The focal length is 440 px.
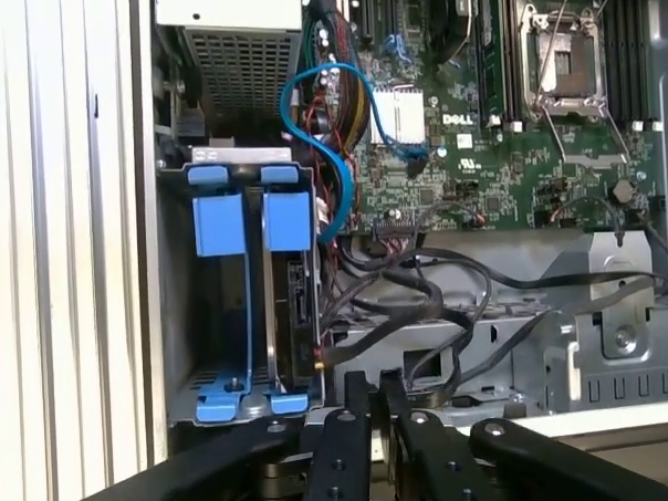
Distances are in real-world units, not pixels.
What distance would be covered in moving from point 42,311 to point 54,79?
0.173 metres

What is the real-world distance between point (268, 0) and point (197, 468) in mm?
186

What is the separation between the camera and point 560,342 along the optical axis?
225mm

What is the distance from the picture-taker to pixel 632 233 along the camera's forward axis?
0.964 ft

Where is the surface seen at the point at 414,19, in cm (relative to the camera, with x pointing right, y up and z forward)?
(6.5, 18.8, 35.6)

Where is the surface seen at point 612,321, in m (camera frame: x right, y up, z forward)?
(0.187, -0.048, 0.290)

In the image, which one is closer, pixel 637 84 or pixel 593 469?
pixel 593 469

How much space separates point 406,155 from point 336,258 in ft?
0.328

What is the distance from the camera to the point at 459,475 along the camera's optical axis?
8.2 cm

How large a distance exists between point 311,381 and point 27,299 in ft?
0.799

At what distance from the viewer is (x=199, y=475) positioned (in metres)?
0.086

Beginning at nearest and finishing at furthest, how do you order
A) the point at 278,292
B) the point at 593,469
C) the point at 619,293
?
the point at 593,469, the point at 278,292, the point at 619,293

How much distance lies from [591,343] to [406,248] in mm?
144

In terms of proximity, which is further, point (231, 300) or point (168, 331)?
point (231, 300)

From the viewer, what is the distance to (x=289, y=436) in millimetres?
102

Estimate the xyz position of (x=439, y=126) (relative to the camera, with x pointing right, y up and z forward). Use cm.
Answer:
(8.6, 10.1, 35.6)

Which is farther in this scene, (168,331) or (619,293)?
(619,293)

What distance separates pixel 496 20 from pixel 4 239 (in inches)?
15.98

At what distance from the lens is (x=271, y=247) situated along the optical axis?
196mm

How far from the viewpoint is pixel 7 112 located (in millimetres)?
320

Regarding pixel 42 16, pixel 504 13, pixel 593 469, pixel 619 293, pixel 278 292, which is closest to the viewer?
pixel 593 469

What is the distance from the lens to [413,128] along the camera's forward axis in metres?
0.348

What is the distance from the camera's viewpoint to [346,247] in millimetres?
345
